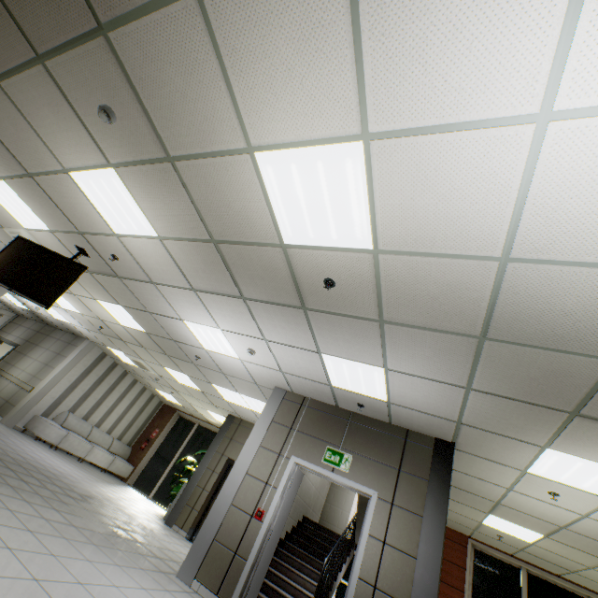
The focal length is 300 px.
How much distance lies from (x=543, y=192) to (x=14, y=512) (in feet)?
19.7

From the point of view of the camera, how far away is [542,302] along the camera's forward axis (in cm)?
244

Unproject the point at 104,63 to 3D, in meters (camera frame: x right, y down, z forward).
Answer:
(-1.66, -2.01, 2.55)

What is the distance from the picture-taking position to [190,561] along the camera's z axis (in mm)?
4602

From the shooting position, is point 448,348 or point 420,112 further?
point 448,348

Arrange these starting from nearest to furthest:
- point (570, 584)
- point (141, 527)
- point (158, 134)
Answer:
point (158, 134)
point (141, 527)
point (570, 584)

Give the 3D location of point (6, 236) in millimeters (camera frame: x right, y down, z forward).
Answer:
(-6647, -1410, 6785)

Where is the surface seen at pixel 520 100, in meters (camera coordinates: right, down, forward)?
(1.22, -1.09, 1.64)

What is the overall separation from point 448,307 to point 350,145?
1.76m

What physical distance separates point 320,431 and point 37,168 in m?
6.04

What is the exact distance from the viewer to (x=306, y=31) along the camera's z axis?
5.96 feet

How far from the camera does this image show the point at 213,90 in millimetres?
2318

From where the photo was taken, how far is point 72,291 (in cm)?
764

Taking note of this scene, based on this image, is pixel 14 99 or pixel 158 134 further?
pixel 14 99

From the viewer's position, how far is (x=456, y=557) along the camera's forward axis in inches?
329

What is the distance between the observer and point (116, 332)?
8.73 m

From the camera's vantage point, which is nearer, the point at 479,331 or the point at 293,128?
the point at 293,128

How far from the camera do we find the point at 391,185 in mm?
2270

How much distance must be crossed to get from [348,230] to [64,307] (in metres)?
10.1

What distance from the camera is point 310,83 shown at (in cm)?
201

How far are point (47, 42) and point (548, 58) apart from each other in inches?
150

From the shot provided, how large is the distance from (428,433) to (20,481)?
21.5 ft

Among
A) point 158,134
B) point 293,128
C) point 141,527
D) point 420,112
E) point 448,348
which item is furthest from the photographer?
point 141,527
